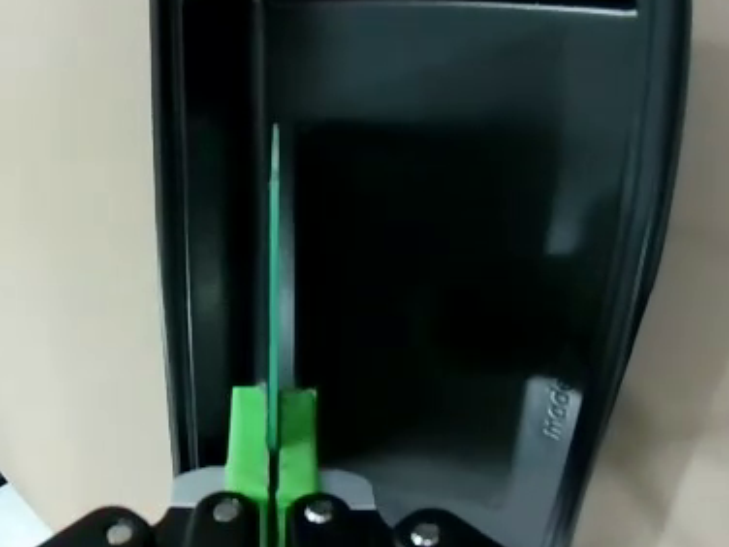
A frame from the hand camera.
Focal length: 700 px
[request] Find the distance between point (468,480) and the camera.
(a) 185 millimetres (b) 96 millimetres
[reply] a
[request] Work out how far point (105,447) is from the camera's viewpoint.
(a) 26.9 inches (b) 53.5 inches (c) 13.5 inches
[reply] c
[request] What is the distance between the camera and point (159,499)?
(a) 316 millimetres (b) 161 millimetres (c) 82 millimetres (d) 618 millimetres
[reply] a
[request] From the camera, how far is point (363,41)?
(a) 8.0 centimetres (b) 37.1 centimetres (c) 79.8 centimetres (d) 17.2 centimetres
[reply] d
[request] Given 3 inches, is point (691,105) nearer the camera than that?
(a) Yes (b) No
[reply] b
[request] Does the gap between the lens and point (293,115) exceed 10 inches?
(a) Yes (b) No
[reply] b
